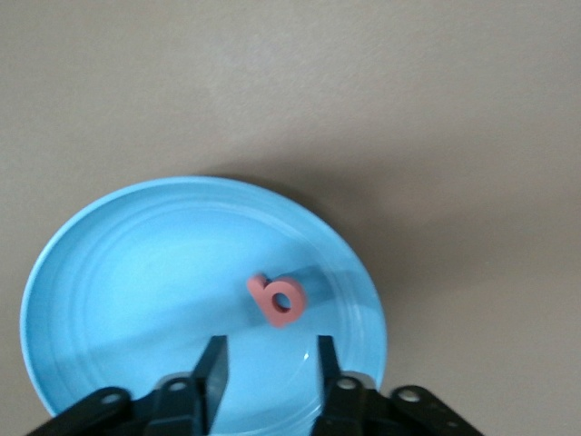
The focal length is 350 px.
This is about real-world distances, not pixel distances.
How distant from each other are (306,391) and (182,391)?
124mm

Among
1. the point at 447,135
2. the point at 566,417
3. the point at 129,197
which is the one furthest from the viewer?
the point at 566,417

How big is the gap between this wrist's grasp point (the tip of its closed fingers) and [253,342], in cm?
4.9

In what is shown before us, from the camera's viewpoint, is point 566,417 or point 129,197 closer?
point 129,197

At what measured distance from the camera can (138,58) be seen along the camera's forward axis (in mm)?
178

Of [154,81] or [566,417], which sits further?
[566,417]

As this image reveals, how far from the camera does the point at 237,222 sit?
0.189m

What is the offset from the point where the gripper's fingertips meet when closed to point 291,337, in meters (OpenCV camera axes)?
(0.009, 0.006, 0.045)

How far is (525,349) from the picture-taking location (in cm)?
22.4

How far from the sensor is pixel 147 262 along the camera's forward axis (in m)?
0.197

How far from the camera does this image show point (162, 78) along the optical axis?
18.0 centimetres

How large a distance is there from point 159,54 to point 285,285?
136 millimetres

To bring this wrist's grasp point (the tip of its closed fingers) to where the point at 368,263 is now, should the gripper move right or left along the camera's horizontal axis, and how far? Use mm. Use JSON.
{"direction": "right", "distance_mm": 55}

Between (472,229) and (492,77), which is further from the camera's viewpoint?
(472,229)

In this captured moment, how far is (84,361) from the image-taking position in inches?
8.14

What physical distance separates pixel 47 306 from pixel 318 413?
0.166 metres

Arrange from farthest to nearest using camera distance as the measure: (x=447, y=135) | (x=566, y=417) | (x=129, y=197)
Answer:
(x=566, y=417)
(x=447, y=135)
(x=129, y=197)

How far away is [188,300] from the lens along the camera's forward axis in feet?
0.669

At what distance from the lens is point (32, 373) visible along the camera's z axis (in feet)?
0.626

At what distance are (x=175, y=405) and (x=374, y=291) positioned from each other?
11.2 centimetres

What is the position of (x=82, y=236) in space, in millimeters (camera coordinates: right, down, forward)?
(-108, 8, 179)

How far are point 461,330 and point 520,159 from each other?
10.8 centimetres

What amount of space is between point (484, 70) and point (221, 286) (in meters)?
0.183

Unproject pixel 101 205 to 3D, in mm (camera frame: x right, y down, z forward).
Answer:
(-90, -8, 164)

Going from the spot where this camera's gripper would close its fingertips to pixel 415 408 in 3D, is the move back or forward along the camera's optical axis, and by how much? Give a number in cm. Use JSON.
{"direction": "back", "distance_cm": 6.2}

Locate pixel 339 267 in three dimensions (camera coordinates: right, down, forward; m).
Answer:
(0.024, 0.024, 0.187)

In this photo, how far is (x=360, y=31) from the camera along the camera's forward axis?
0.579ft
